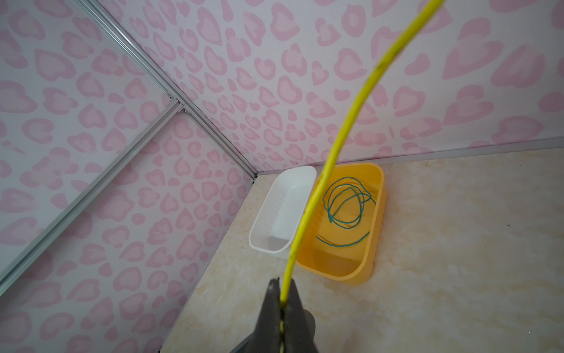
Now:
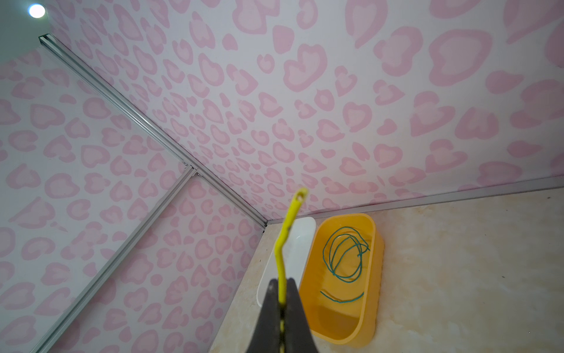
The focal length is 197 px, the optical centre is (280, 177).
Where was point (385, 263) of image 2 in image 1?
[386, 212]
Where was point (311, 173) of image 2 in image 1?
[317, 118]
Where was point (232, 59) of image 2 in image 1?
out of view
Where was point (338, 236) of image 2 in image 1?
[338, 186]
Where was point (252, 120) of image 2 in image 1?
[258, 43]
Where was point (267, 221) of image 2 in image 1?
[257, 173]
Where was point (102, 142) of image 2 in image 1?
[64, 51]
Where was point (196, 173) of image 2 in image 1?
[183, 109]
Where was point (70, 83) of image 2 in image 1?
out of view
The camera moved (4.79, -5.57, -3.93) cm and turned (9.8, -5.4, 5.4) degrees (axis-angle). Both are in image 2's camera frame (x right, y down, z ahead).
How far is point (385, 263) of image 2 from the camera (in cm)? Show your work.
In image 1: (386, 212)
Lens distortion: small
Without the rotation = (386, 212) rotated by (-9.8, 5.4, -5.4) degrees = (422, 239)
Shift in x = 422 - 385 = 37 px
Pixels from centre = 422 - 280 = 142 px
Depth = (focal length * move right - pixels from centre * move ahead) / shift = (197 * 4.79 - 142 * (-3.93)) / 37 = (943.63 - (-558.06)) / 37 = 1501.69 / 37 = 40.6 cm
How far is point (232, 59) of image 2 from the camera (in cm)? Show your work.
In image 1: out of view, so can't triangulate
Depth ~ 43.3 cm
